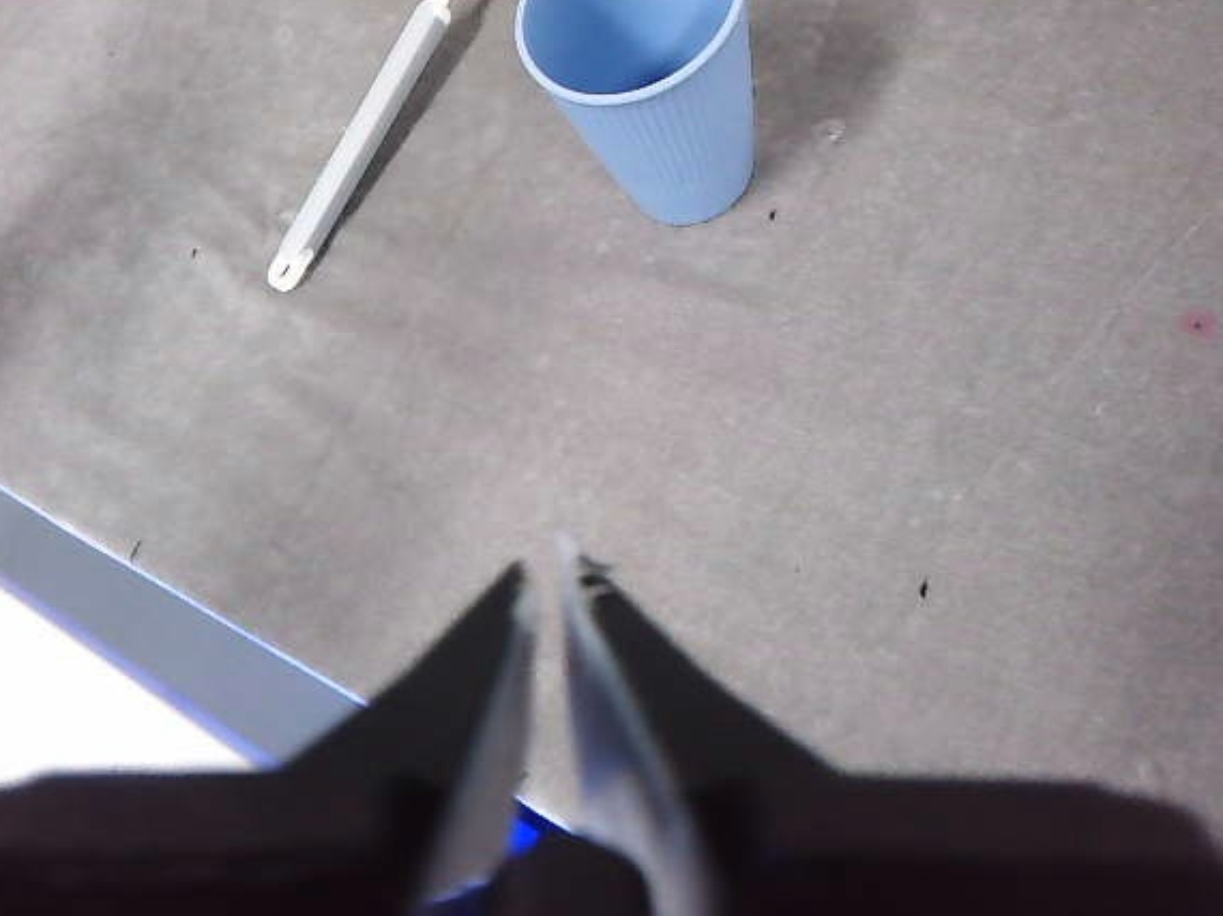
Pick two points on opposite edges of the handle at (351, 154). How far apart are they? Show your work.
Actual span ≈ 16.5 cm
Edge pixels: (275, 288), (441, 0)
Span in pixels = √((441 − 275)² + (288 − 0)²) = 332 px
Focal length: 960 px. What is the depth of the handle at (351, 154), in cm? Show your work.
Distance from the camera = focal length × actual span ÷ span in pixels = 960 × 16.5 ÷ 332 = 47.7 cm
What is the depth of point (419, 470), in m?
0.42
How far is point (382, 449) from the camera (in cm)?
43.2
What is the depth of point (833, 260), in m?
0.39
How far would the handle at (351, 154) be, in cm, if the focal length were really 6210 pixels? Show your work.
Distance from the camera = focal length × actual span ÷ span in pixels = 6210 × 16.5 ÷ 332 = 308.6 cm
